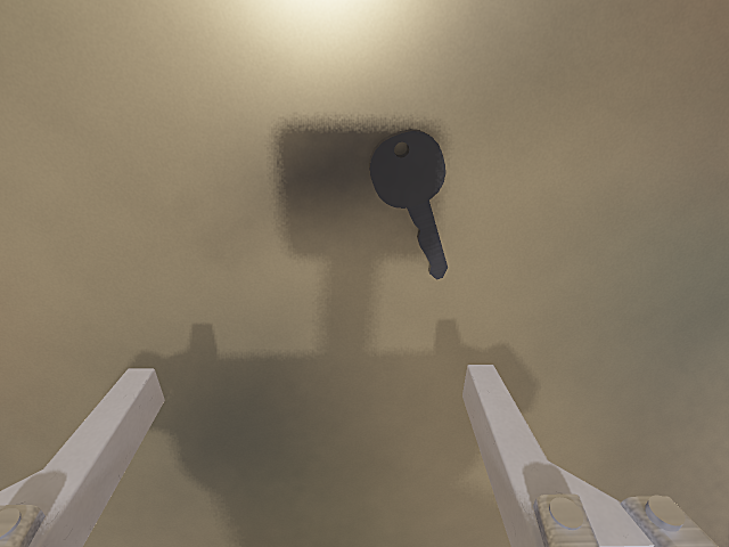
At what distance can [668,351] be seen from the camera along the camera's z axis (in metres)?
0.15

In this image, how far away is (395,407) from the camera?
0.502 ft

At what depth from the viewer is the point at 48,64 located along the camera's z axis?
9.2 centimetres

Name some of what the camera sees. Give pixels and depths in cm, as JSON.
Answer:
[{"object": "key", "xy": [412, 186], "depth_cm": 10.8}]

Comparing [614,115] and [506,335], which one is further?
[506,335]

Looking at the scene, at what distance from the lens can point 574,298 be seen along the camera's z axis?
0.435ft

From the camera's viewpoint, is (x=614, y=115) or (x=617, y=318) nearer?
(x=614, y=115)

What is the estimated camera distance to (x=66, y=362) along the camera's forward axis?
0.439 feet

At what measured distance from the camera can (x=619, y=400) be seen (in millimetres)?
158

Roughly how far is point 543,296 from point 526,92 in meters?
0.07

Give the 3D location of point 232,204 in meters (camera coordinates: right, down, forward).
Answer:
(-0.037, -0.020, 0.111)

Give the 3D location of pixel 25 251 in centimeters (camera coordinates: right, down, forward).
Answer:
(-9.9, -0.6, 11.4)

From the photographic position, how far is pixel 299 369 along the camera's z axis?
14.1cm

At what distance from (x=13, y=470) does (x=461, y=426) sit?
7.22 inches

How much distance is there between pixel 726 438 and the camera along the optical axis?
0.17 metres

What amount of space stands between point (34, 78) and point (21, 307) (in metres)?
0.07

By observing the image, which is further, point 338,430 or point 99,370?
point 338,430

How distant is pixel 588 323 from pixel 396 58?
109mm
